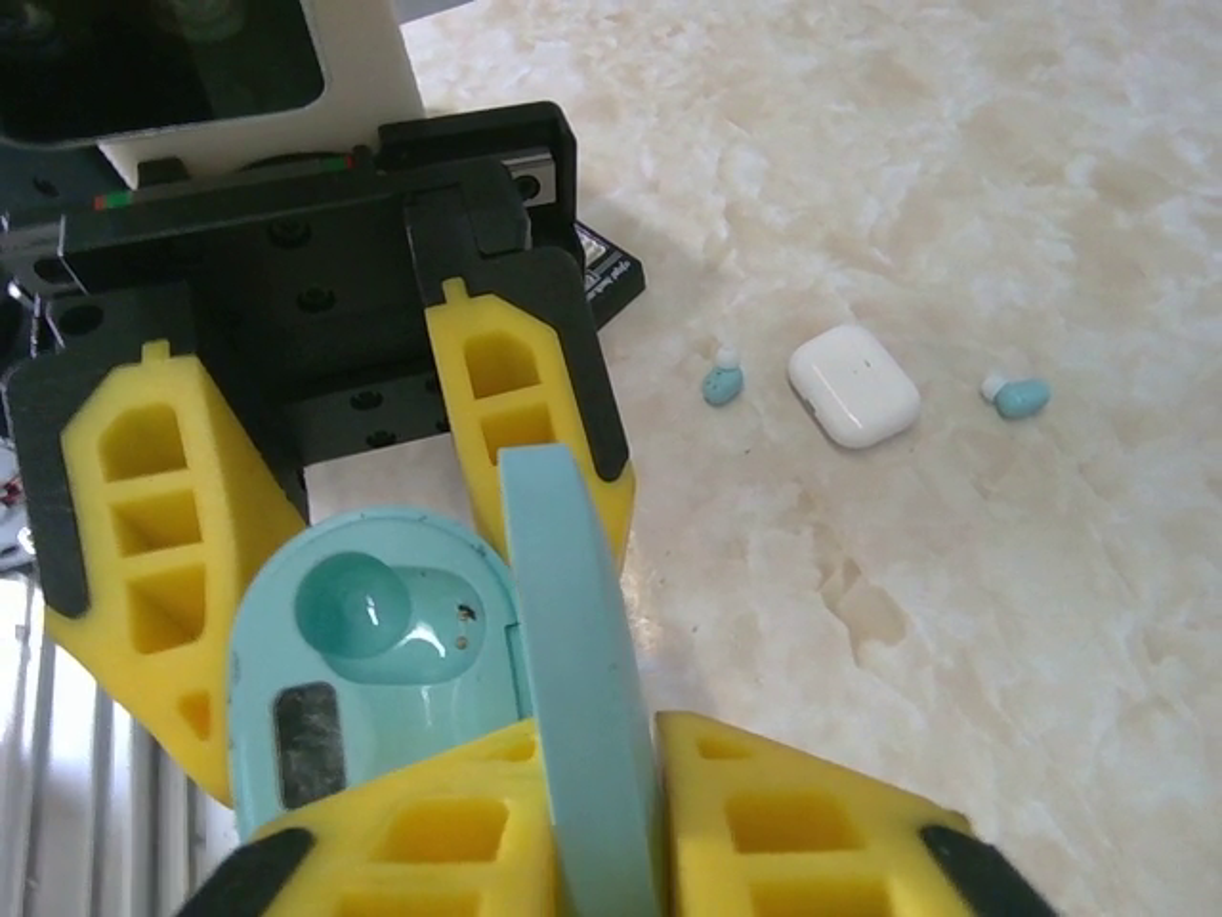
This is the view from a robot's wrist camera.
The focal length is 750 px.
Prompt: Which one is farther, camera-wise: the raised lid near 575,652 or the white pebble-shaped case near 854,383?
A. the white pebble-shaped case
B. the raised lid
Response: A.

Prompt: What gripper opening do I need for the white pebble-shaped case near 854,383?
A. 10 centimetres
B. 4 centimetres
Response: B.

